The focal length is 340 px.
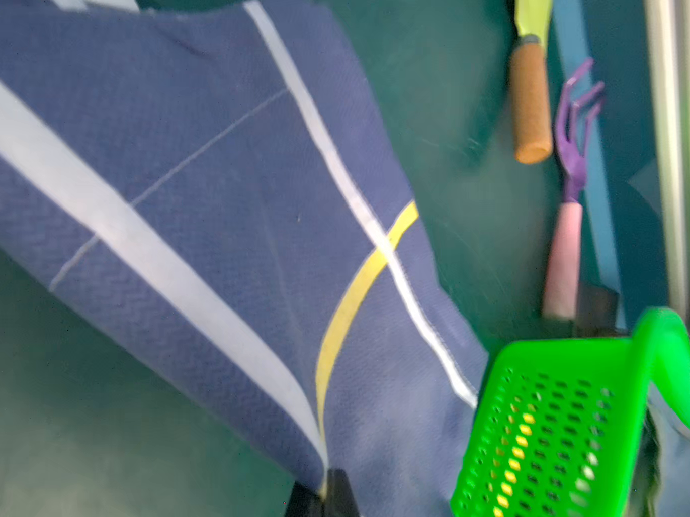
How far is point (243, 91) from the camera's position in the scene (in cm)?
11.8

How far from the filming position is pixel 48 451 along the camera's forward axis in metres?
0.101

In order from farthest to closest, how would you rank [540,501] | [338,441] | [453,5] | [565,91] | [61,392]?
[565,91] > [453,5] > [540,501] > [338,441] > [61,392]

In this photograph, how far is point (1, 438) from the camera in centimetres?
9.5

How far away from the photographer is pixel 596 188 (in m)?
0.364

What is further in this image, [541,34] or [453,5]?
[541,34]

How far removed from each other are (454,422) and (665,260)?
331 millimetres

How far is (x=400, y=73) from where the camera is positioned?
7.41 inches

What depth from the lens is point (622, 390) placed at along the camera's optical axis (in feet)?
0.594

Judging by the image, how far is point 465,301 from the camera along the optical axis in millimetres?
234

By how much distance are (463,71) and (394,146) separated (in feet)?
0.271

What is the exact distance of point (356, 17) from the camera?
16.8 centimetres

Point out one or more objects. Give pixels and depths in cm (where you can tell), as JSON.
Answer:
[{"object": "navy striped pillowcase", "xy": [217, 194]}, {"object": "basket", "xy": [546, 453], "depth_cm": 19.0}]

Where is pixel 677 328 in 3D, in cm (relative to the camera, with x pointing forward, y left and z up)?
(22.4, -21.2, -4.2)

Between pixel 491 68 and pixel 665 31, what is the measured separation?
0.142m

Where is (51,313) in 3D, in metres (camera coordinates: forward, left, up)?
(0.101, 0.092, -0.016)

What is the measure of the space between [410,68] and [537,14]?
146 millimetres

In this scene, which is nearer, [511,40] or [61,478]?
[61,478]
